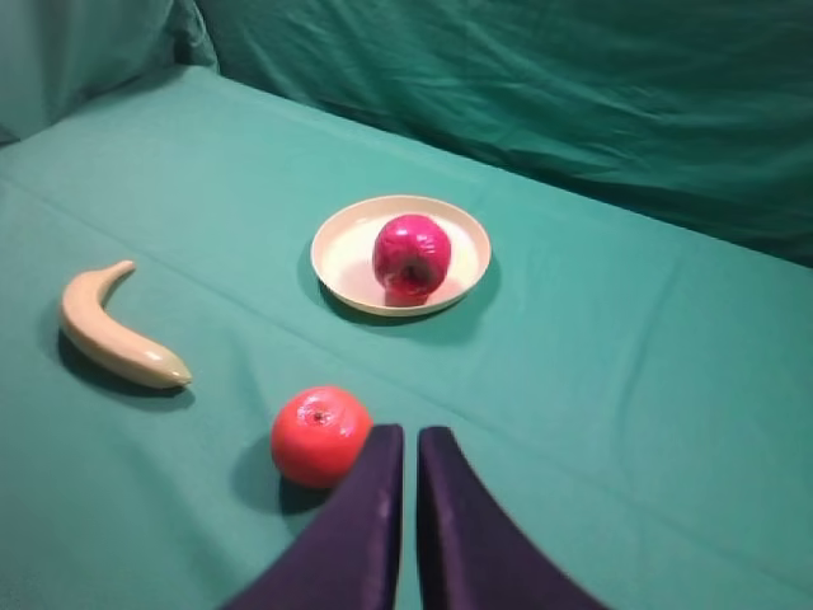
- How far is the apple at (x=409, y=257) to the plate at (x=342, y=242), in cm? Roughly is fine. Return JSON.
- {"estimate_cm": 13}
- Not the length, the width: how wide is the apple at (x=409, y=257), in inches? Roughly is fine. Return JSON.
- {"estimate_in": 3}
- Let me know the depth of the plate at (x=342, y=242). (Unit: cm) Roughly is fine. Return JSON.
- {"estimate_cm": 67}
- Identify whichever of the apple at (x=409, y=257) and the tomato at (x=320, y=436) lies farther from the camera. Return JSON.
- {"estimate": "apple"}
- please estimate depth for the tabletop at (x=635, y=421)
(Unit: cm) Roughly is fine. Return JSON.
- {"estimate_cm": 51}
